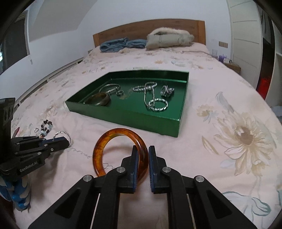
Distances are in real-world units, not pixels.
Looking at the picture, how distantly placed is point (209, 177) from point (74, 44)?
8.385 ft

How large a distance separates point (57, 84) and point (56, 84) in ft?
0.054

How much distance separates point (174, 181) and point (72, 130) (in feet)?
0.706

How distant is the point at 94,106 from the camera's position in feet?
0.632

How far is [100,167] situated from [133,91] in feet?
0.691

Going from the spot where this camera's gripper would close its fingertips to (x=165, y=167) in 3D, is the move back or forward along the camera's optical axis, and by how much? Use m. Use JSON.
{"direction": "back", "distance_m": 0.050}

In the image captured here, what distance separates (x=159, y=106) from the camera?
8.45 inches

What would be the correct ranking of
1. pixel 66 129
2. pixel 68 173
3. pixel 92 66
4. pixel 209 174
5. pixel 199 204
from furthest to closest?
pixel 92 66
pixel 66 129
pixel 68 173
pixel 209 174
pixel 199 204

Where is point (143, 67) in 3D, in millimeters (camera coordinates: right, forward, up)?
(3, 456, 239)

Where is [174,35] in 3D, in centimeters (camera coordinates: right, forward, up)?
(33.3, 87.7, 92.1)

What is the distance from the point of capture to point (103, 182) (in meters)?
0.063

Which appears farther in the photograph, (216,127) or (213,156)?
(216,127)

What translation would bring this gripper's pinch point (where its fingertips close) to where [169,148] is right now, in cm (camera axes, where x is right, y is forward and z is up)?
(3.3, 1.1, -0.2)

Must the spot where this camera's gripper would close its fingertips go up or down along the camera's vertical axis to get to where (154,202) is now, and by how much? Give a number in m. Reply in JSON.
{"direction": "down", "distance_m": 0.050}

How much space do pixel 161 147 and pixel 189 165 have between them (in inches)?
1.82

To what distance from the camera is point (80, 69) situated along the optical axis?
90.6 centimetres

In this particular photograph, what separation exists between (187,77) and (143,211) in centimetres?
32.4

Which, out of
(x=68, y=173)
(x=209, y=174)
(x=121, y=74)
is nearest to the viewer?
(x=209, y=174)

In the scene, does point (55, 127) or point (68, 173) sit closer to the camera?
point (68, 173)

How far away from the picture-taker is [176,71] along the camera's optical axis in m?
0.289

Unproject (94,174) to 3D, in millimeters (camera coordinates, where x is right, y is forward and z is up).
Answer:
(-66, 124, -74)

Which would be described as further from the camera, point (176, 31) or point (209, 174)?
point (176, 31)

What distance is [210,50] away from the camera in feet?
3.766

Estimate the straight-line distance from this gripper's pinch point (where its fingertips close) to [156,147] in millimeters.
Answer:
24

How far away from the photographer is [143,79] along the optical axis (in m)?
0.342

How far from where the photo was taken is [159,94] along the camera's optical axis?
253mm

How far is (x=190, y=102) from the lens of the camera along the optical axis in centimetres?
21.0
